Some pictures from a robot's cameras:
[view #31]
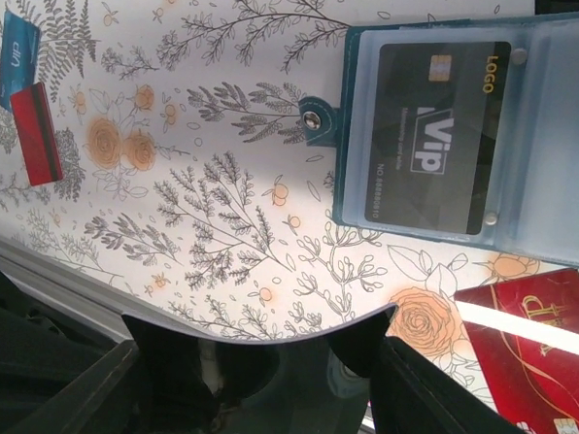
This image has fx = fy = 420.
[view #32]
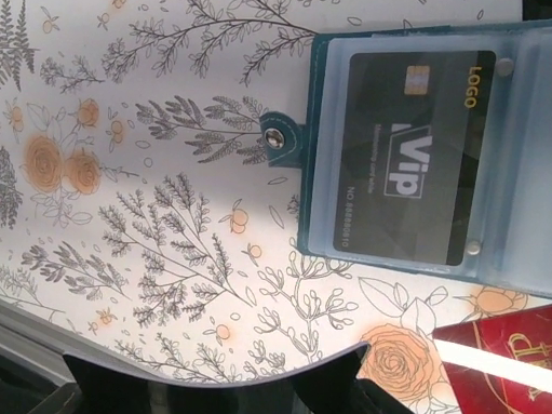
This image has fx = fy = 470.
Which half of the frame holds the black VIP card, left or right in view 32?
right
